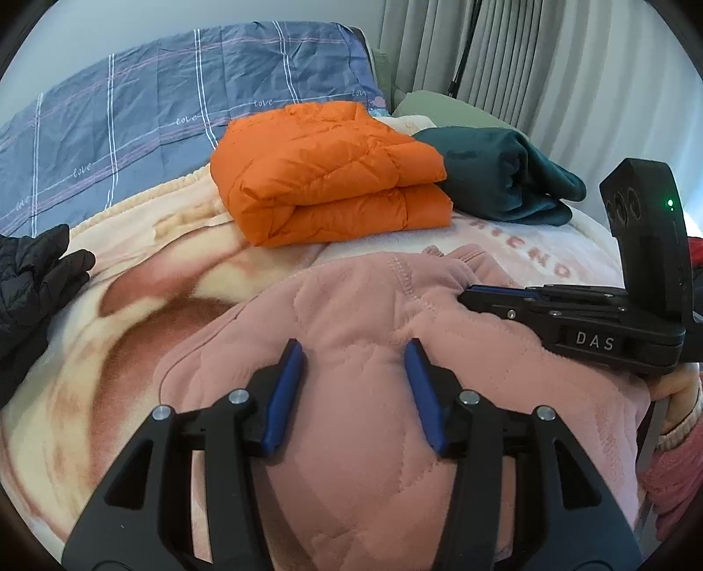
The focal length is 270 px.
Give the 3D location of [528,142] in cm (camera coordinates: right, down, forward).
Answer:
(22.5, -18.1, 26.5)

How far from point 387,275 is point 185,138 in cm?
75.3

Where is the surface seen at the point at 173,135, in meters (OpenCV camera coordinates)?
(-0.502, -0.409, 0.555)

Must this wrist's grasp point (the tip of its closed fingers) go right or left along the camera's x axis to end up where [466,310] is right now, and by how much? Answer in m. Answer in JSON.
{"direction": "right", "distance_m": 0.065}

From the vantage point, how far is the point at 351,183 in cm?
22.6

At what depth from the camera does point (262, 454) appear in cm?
6.2

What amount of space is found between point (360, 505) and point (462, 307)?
0.396 ft

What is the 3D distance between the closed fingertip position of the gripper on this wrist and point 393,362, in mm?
26

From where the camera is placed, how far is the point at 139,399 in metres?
0.130

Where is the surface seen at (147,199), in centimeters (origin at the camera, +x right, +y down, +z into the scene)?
(-40.8, -16.4, 40.8)

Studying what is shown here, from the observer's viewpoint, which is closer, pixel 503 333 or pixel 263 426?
pixel 263 426

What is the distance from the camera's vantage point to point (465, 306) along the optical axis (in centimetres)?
15.7

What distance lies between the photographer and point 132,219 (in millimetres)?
367

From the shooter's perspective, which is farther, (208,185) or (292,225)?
(208,185)

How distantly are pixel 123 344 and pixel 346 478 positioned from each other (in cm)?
19.9

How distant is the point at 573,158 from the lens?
70.2 cm

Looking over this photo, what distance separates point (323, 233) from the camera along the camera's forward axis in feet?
0.786

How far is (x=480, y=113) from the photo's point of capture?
0.763m

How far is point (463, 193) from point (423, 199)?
0.087 m

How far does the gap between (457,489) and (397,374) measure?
6.0cm

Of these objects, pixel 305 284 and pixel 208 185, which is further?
pixel 208 185

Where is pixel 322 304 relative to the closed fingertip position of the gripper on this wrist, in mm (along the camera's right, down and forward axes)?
(-16, -24, 7)

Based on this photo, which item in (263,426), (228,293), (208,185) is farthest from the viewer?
(208,185)

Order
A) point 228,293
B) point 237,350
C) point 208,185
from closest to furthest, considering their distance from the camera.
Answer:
point 237,350, point 228,293, point 208,185

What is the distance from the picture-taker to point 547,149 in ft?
2.496

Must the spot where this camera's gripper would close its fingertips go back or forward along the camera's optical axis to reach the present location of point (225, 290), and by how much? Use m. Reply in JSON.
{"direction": "forward", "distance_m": 0.069}

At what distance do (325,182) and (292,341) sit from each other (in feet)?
0.498
